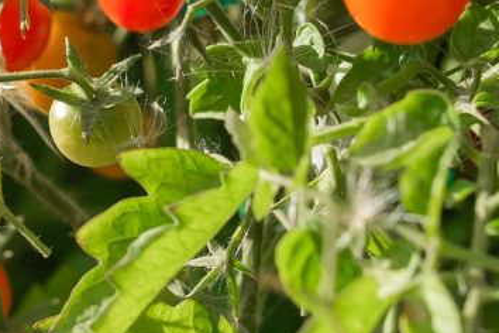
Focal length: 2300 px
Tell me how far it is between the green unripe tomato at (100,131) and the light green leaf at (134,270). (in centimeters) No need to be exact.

Just about 8 cm.

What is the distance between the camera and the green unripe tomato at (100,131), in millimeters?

I'd estimate 531 mm.

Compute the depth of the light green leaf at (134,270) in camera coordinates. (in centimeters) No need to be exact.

Around 46 cm.

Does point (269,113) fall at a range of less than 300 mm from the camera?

no

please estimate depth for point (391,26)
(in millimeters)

I'd say 452 mm.

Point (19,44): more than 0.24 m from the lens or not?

yes

